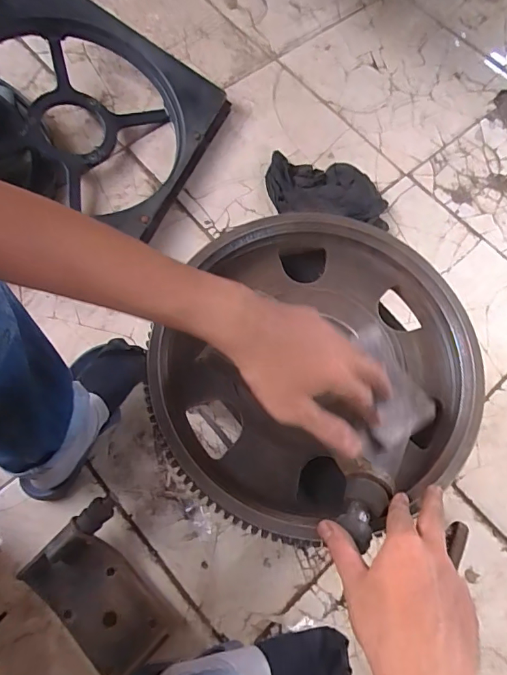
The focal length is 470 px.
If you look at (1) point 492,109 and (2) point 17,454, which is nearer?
(2) point 17,454

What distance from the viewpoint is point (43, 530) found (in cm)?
66.7

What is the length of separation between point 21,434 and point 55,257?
0.28m

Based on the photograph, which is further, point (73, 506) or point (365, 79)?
point (365, 79)

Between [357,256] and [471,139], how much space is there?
708mm

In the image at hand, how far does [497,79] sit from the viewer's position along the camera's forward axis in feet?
3.45

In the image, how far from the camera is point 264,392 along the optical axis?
0.33 meters

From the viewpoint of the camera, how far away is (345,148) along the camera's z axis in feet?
3.13

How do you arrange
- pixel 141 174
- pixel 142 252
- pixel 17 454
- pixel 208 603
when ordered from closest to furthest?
1. pixel 142 252
2. pixel 17 454
3. pixel 208 603
4. pixel 141 174

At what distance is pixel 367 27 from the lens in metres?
1.07

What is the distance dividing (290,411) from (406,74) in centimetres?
100.0

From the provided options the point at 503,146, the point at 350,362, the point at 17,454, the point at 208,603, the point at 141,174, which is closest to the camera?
the point at 350,362

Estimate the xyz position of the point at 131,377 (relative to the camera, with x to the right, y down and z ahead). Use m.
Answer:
(-0.190, 0.063, 0.728)

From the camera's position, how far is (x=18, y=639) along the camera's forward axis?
624 mm

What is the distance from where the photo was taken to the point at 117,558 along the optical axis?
64.5 cm

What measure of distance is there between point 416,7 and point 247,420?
1143 millimetres

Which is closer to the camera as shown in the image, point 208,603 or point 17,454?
point 17,454

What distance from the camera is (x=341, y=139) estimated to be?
37.78 inches

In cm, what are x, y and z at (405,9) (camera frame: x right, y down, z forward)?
(35.8, -77.7, 109.4)

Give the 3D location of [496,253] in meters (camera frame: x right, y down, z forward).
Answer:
(0.470, -0.162, 0.897)

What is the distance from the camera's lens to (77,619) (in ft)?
2.07

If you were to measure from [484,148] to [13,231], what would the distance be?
39.96 inches

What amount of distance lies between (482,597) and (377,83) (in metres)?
1.01
